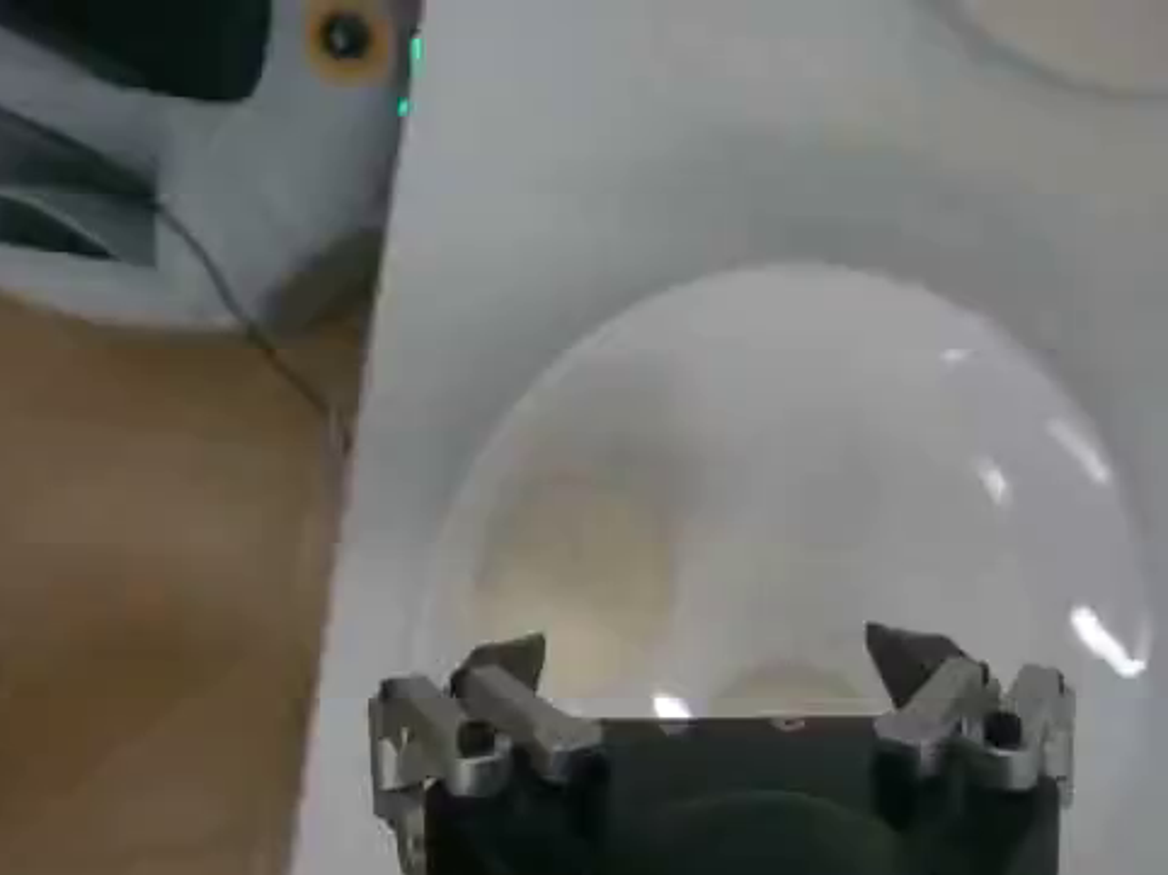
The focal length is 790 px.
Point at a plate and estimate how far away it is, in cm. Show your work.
Location: (791, 488)
Edges: (460, 498), (1116, 481)
Apparent size = √((1116 − 460)² + (498 − 481)²) = 656 px
True size ≈ 27.7 cm
Depth = focal length × true size / apparent size = 790 × 27.7 / 656 = 33.4 cm
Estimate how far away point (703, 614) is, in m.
0.338
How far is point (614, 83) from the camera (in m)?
0.333
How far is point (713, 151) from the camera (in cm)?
34.0
